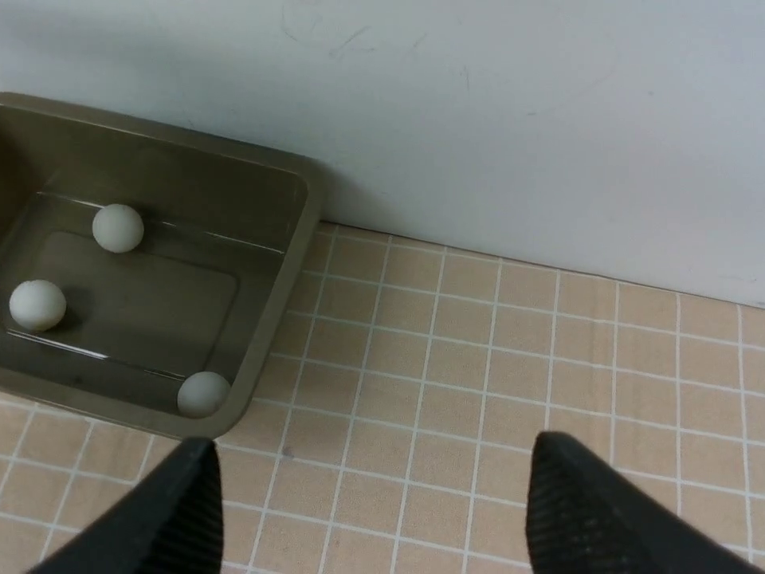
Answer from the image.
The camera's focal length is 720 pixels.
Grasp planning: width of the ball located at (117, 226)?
40 millimeters
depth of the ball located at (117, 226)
590 millimeters
